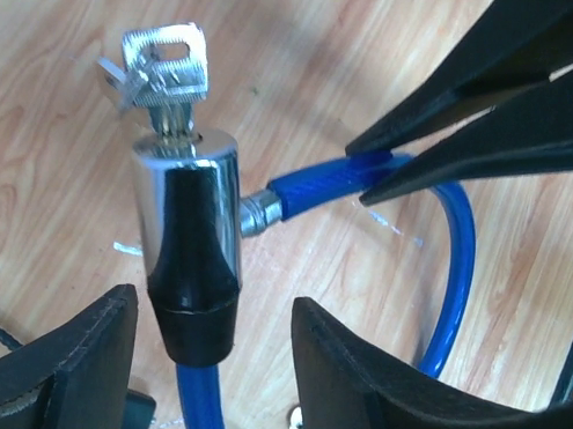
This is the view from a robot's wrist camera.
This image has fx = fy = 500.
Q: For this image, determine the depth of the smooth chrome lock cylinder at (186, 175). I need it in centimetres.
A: 10.7
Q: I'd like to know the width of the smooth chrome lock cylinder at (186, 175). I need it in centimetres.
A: 2.3
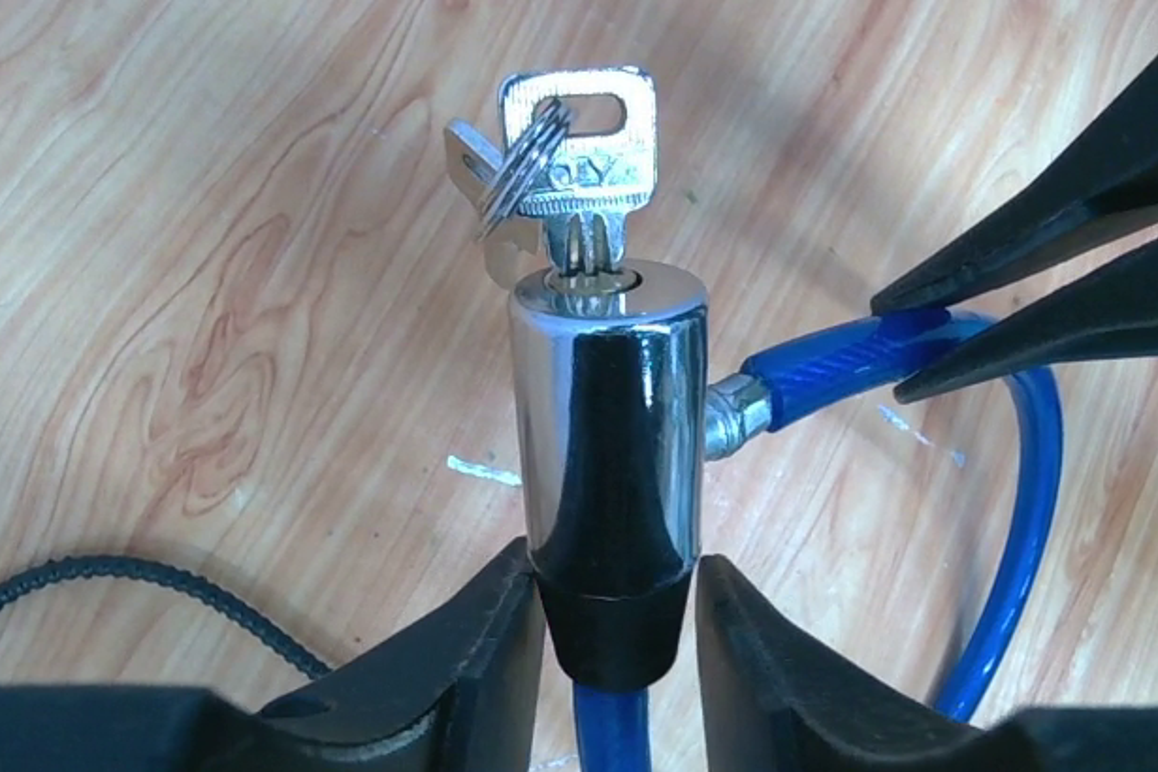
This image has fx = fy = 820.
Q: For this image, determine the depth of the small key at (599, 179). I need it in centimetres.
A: 9.6
